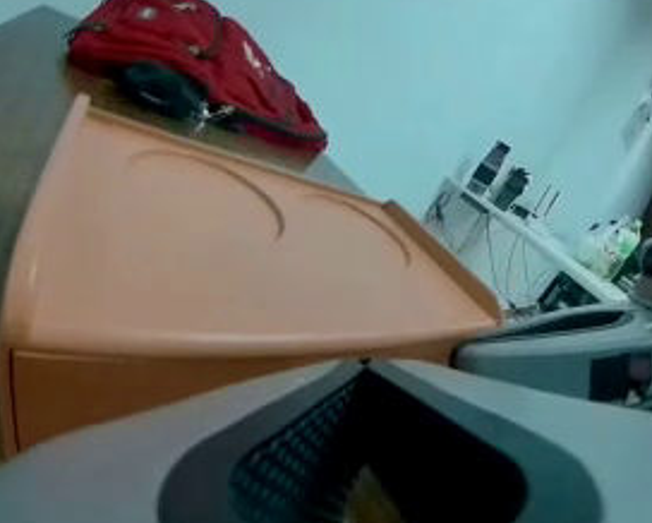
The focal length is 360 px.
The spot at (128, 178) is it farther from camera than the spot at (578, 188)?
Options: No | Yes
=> No
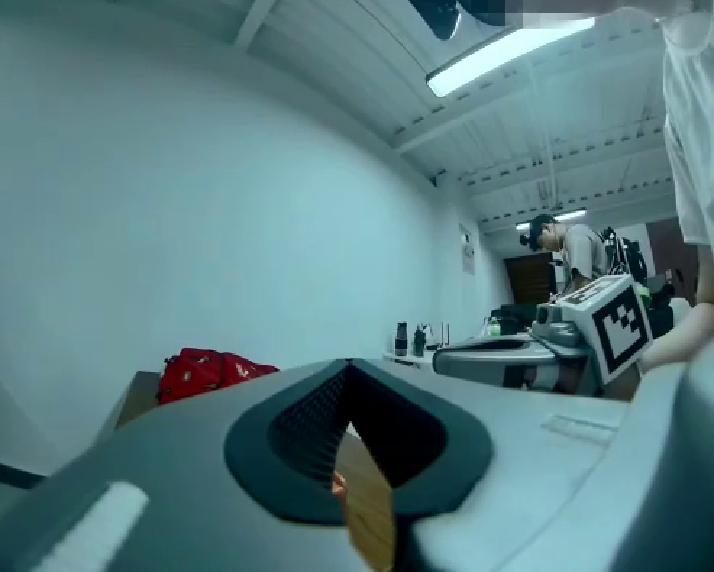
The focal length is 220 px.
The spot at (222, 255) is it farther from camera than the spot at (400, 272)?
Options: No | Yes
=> No
